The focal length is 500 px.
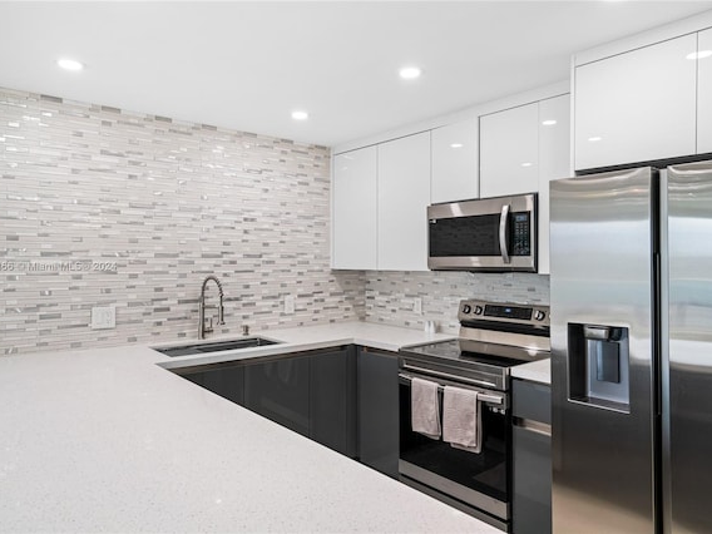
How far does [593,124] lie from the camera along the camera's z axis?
204 centimetres

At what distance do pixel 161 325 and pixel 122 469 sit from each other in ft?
6.42

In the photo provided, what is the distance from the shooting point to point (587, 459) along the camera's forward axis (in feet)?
6.07

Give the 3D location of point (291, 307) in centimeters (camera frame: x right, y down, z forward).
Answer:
(-47, 29, 357)

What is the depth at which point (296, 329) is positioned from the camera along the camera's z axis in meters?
3.57

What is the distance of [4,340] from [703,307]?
9.93ft

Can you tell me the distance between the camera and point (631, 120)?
1938mm

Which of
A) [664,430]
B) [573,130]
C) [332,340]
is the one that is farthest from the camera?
[332,340]

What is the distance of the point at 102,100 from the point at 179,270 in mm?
1027

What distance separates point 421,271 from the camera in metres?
3.35

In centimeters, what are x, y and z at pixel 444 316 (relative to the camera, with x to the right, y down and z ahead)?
(60, 34, 336)

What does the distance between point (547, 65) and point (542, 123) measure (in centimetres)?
32

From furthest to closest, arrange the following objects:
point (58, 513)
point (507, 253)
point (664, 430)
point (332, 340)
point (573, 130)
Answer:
point (332, 340), point (507, 253), point (573, 130), point (664, 430), point (58, 513)

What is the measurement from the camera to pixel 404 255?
3.25m

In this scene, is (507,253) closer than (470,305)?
Yes

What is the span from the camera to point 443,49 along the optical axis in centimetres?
207

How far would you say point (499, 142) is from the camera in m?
2.68

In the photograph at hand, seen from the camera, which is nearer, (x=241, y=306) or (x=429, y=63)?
(x=429, y=63)

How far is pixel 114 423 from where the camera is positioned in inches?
57.7

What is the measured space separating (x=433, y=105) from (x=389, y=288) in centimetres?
148

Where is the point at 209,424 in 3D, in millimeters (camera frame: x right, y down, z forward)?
(-427, 460, 1448)

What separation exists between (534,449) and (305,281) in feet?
6.63

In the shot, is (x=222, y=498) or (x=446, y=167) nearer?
(x=222, y=498)
